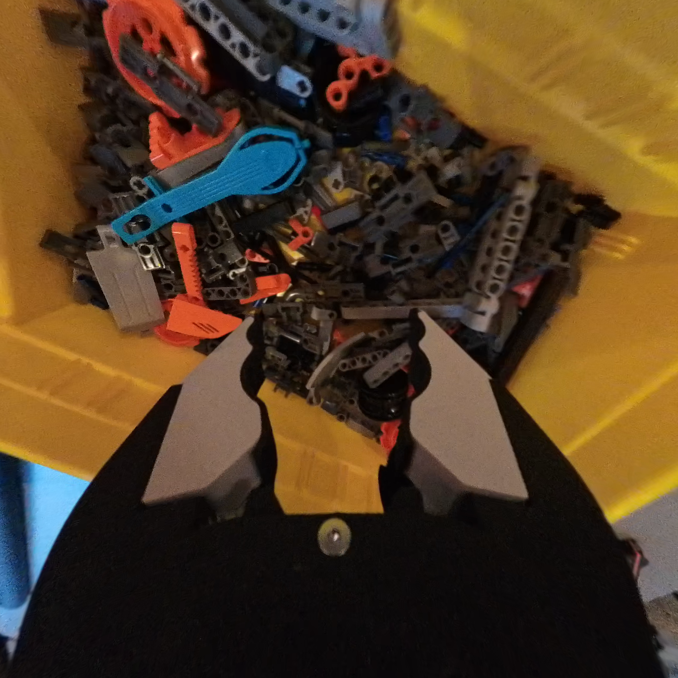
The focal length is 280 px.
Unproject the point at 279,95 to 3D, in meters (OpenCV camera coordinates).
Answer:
(-0.026, -0.105, 0.122)

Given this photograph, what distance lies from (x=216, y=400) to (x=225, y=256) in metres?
0.112

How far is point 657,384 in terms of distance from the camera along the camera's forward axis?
0.344 feet

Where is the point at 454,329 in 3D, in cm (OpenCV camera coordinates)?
(6.8, -0.6, 16.9)

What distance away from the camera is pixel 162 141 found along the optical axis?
12.2 centimetres

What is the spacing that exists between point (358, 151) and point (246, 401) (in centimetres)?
12.9

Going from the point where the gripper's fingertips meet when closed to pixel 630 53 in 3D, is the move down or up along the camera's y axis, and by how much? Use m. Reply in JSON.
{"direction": "up", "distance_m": 0.054}

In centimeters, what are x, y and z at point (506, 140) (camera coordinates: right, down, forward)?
(7.5, -8.9, 12.8)

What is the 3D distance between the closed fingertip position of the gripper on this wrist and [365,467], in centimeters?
10.5

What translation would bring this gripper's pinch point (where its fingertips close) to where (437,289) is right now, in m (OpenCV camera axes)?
(0.058, -0.016, 0.011)

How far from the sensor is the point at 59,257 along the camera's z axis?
6.41 inches

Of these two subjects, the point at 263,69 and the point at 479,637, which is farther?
the point at 263,69

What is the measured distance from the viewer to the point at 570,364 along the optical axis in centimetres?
13.7

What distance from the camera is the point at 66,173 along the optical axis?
0.146 metres

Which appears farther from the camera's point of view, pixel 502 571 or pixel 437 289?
pixel 437 289

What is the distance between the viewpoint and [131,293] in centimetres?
15.9

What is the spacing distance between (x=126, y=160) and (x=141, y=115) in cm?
2.3

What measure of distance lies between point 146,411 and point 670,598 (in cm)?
279.3

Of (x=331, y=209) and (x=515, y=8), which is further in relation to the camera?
(x=331, y=209)

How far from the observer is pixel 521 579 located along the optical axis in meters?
0.045

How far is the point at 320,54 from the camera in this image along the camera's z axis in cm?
11.4

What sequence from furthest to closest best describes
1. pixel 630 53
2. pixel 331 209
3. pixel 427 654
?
pixel 331 209 > pixel 630 53 > pixel 427 654

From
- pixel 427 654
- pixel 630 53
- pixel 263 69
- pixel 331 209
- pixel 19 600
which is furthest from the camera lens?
pixel 19 600

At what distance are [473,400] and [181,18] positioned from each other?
6.73 inches

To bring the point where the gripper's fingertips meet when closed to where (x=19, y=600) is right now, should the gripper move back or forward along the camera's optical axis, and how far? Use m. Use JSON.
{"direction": "forward", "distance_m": 0.303}

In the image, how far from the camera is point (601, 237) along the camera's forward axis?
0.145 metres

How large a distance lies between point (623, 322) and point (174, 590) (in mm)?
173
